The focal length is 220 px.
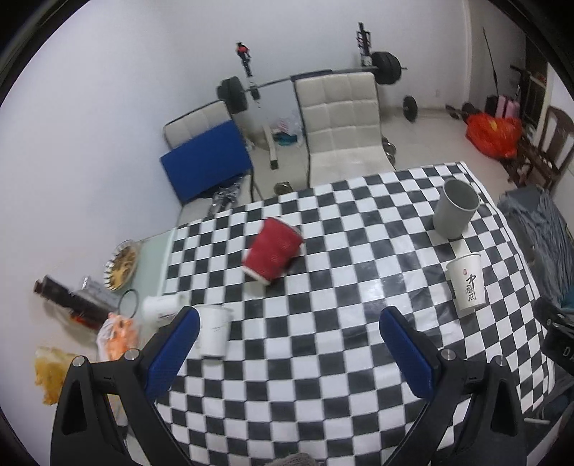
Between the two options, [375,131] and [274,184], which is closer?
[375,131]

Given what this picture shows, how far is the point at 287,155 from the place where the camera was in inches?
73.98

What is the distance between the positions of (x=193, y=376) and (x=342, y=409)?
29.7cm

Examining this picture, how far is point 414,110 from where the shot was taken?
172.9cm

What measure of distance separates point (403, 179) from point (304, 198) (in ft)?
0.896

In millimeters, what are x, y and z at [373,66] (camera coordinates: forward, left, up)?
(1266, -700, 1438)

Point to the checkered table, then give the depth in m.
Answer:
[323,358], 0.343 m

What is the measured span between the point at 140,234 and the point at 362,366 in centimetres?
91.7

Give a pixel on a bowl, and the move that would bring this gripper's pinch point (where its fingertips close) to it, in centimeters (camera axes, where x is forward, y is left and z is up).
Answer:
(122, 260), offset (45.8, 55.4, -2.2)

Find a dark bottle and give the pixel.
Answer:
(68, 298)

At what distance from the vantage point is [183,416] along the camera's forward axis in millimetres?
317

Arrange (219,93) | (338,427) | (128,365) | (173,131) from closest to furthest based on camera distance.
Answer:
1. (128,365)
2. (338,427)
3. (173,131)
4. (219,93)

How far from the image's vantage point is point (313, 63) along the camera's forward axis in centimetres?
151.8

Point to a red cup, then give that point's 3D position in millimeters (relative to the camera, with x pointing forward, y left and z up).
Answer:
(273, 252), at (415, 26, -16)

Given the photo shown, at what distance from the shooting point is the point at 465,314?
12.06 inches

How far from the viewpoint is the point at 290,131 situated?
191.8cm

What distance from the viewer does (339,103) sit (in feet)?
2.956

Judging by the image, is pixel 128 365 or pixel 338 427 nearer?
pixel 128 365

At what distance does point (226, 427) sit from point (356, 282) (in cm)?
38.4

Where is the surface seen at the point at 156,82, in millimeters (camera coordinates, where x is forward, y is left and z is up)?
(884, 790, 971)

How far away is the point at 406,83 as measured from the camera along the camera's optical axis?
5.442 ft
